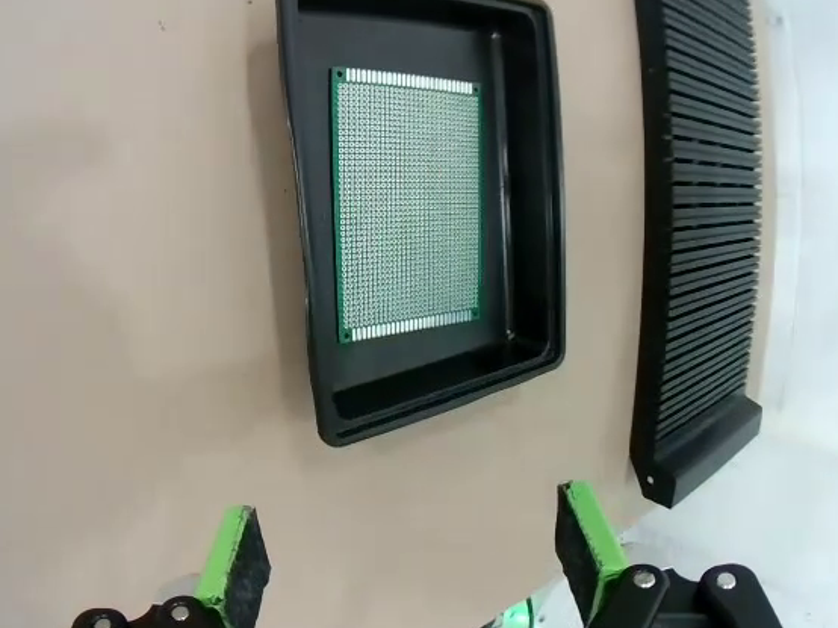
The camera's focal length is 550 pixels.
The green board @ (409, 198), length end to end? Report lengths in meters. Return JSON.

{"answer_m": 0.119}

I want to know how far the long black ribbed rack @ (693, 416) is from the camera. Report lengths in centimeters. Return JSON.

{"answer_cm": 41.3}

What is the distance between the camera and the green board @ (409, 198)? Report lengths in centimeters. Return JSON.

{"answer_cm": 24.2}

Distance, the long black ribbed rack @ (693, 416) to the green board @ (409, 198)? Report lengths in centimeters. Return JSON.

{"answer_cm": 31.5}

